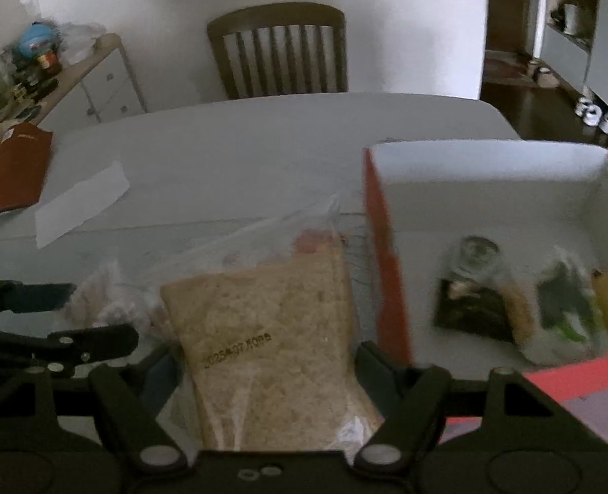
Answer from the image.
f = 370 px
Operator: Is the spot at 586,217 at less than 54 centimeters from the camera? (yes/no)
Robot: yes
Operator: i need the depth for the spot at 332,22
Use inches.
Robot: The camera is 39.1 inches from the spot at 332,22.
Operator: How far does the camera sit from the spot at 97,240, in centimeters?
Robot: The depth is 43.2 centimeters.
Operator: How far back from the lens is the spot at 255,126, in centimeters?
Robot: 55.4 centimeters, roughly.
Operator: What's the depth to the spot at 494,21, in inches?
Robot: Estimated at 89.3 inches.
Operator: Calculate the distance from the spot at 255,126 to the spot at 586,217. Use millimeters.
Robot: 479 millimeters or so.
